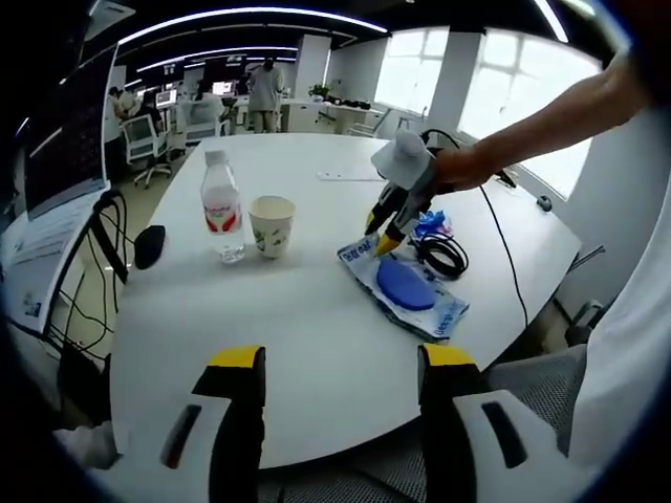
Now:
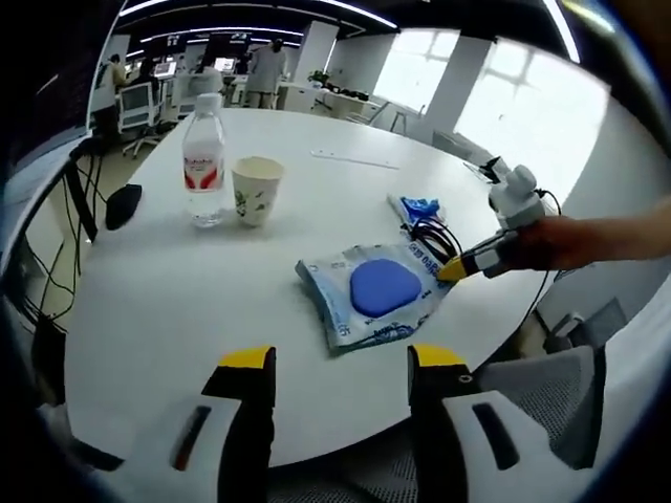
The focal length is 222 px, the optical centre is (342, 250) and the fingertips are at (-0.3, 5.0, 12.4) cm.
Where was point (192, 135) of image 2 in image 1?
[208, 184]
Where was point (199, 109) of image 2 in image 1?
[212, 160]
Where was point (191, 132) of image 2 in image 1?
[207, 182]
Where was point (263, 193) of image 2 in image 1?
[279, 230]
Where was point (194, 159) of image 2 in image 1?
[213, 208]
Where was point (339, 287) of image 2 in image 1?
[356, 303]
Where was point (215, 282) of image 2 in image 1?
[245, 311]
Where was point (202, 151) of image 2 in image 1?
[220, 200]
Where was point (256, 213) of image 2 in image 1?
[274, 247]
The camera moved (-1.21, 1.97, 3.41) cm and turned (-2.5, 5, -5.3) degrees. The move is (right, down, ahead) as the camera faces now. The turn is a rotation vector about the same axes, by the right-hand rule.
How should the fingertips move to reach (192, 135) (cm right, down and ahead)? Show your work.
Same point in image 1: (208, 184)
Lens distortion: too large to triangulate
Depth ~ 17.6 cm
Right of the camera ~ -16.4 cm
Down from the camera ~ -12.6 cm
Offset = (right, down, depth) - fingertips = (-16.4, -12.6, 17.6) - (-0.3, 5.0, 12.4) = (-16.1, -17.6, 5.2) cm
Would the fingertips close on that exact spot? no
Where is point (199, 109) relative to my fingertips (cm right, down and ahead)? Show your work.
Same point in image 1: (212, 160)
Lens distortion: too large to triangulate
Depth ~ 16.3 cm
Right of the camera ~ -15.2 cm
Down from the camera ~ -15.1 cm
Offset = (right, down, depth) - fingertips = (-15.2, -15.1, 16.3) - (-0.3, 5.0, 12.4) = (-14.9, -20.1, 3.9) cm
Would the fingertips close on that exact spot? no
